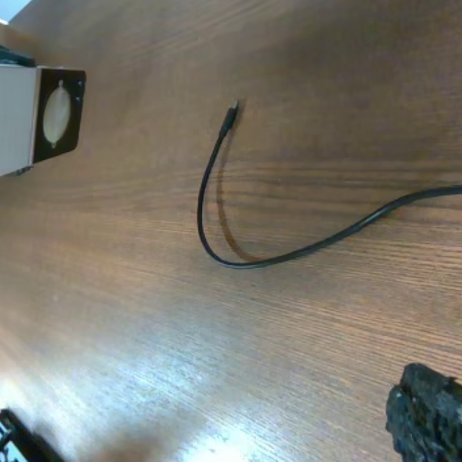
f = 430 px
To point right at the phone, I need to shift 12 centimetres to the left and 3 centimetres up.
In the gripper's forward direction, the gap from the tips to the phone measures 21 centimetres.
